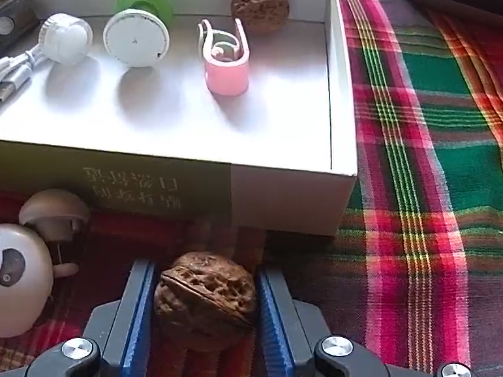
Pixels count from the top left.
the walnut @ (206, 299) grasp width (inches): 1.1
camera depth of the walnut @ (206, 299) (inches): 4.1
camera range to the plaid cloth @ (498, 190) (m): 0.141
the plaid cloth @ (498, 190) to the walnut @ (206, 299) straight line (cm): 13.7
